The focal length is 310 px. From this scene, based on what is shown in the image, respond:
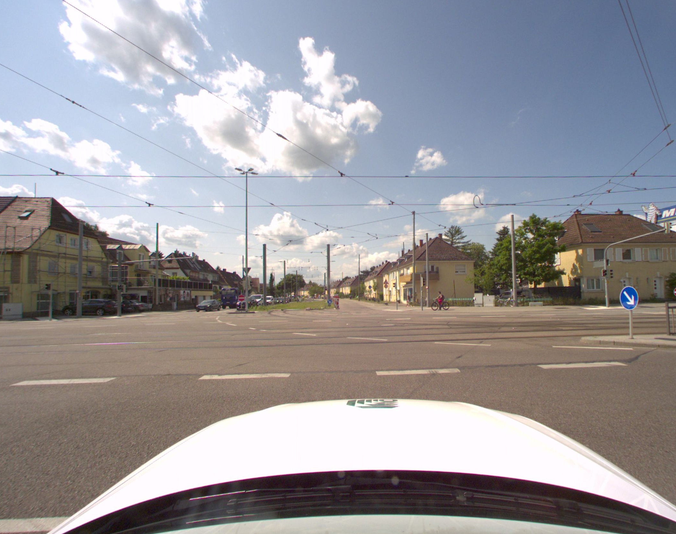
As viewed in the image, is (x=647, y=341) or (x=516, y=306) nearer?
(x=647, y=341)

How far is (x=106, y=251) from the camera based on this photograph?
43919 mm

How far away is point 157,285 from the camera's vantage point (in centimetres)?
4252

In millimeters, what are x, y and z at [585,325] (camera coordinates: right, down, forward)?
(9702, 2256, 11172)

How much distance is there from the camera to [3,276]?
32.5m

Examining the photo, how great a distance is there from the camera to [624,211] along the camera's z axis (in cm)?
3364

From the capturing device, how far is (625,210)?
3359cm

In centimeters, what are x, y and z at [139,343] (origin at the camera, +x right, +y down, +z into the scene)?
(-643, 249, 1086)

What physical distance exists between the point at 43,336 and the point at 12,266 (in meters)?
26.2

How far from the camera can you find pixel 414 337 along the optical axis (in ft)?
32.1

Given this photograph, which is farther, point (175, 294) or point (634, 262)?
point (175, 294)

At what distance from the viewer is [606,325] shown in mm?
10998

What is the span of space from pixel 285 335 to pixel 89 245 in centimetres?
3937

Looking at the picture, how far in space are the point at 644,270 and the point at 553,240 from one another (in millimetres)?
11185

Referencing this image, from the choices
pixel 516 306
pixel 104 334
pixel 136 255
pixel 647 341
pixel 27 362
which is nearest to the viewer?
pixel 647 341

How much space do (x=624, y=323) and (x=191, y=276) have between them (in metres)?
69.7

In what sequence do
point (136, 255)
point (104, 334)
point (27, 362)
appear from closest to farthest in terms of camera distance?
point (27, 362) → point (104, 334) → point (136, 255)

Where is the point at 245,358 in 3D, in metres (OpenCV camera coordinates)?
(-2.08, 2.09, 7.36)

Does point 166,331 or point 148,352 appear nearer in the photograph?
point 148,352

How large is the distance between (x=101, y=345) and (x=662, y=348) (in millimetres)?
15288

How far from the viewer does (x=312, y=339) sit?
10157 mm

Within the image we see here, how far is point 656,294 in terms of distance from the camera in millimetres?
27167

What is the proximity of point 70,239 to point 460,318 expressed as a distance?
139 ft
